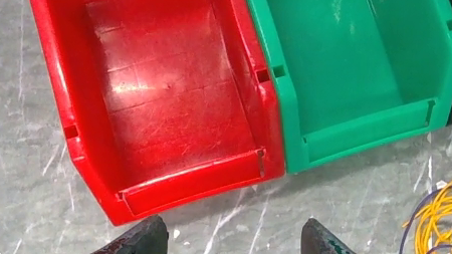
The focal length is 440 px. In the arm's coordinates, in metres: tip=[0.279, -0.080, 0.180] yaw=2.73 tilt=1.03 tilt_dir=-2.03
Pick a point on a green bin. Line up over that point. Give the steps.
Green bin: at (360, 33)
Going straight down, the gripper lands at: (221, 231)
Error right in the picture ≈ 0.104 m
Error up in the picture ≈ 0.156 m
Picture right, in the arm's axes = (cos(yaw), sin(yaw)) = (cos(2.73), sin(2.73)) = (-0.916, 0.400)
Picture up, in the arm's axes = (-sin(yaw), cos(yaw)) = (-0.400, -0.916)
Move = error right × picture right + error up × picture up = 0.104 × (-0.916, 0.400) + 0.156 × (-0.400, -0.916) = (-0.158, -0.101) m
Target = tip + move = (0.279, -0.080) + (-0.158, -0.101) = (0.121, -0.181) m
Distance to move = √((-0.158)² + (-0.101)²) = 0.188 m
Lined up before the move (within 0.02 m)? 0.188 ≥ 0.02, so no
